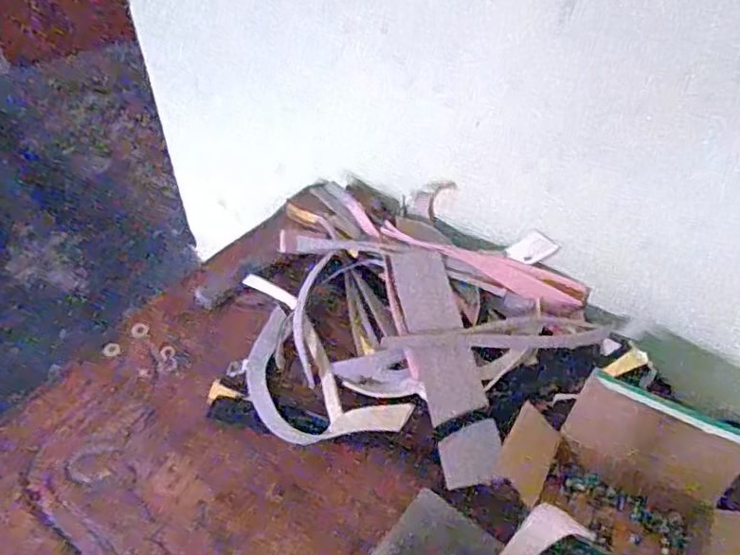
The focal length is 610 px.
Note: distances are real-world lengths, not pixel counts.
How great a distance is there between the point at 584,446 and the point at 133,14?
27.58 inches

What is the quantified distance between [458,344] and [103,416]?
295mm

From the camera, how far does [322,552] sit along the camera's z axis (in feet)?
1.402

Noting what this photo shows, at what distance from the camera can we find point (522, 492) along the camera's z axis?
0.449 meters

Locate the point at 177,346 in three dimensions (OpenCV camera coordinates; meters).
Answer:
(-0.168, 0.060, 0.538)

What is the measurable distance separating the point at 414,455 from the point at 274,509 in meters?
0.112

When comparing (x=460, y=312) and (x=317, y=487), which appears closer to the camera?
(x=317, y=487)

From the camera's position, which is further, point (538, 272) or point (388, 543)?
point (538, 272)

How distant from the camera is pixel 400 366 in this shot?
510 millimetres

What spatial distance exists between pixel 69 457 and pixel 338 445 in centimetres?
20.7

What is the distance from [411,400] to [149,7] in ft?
1.888

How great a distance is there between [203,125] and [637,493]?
2.174 ft

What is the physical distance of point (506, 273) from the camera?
552 mm

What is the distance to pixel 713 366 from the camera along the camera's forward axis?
1.685ft

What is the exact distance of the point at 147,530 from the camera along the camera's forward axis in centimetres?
44.9

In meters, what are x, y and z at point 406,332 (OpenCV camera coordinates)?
(0.032, 0.048, 0.520)

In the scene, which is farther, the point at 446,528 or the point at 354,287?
the point at 354,287

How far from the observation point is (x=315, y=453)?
47.4 cm

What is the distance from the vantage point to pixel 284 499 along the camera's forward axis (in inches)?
18.02

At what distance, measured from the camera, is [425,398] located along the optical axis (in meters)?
0.481

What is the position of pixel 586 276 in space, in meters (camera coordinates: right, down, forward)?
(0.196, -0.001, 0.540)
